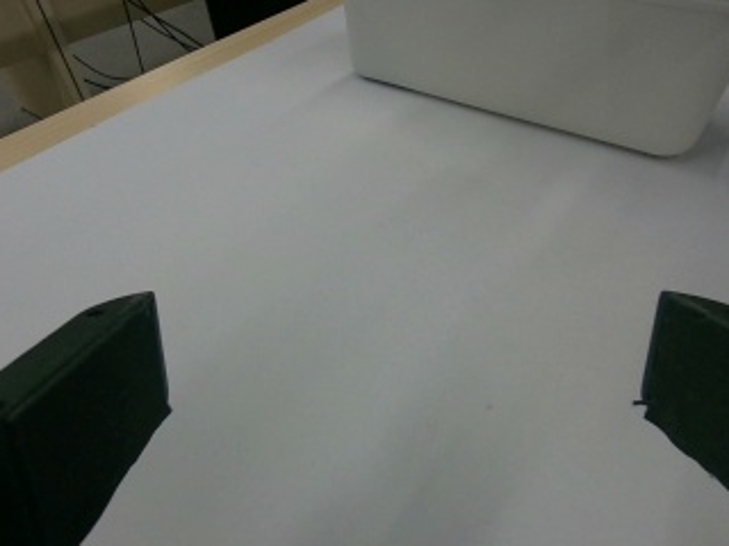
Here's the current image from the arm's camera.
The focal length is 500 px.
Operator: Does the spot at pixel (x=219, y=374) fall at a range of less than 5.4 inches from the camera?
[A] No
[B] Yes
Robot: [A] No
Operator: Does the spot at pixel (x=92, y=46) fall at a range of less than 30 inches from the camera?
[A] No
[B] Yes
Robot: [A] No
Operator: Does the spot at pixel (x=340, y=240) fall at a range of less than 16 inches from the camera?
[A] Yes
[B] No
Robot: [A] Yes
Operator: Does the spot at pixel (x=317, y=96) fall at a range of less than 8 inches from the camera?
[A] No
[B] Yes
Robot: [A] No
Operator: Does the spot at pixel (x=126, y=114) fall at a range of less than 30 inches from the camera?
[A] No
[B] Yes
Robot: [B] Yes
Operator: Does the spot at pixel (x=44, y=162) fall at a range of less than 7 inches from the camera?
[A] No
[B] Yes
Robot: [A] No
